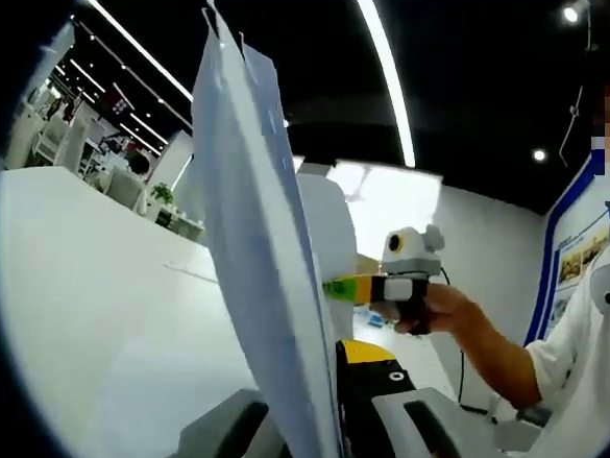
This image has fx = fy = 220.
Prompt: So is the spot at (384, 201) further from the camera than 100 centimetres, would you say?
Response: Yep

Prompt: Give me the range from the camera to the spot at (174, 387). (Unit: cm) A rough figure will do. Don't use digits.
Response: Eleven centimetres

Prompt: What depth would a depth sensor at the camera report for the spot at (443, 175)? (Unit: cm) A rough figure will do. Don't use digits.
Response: Two hundred forty-nine centimetres

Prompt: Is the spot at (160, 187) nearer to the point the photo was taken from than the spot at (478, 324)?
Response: Nope

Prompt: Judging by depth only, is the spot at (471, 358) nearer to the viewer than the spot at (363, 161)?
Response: Yep

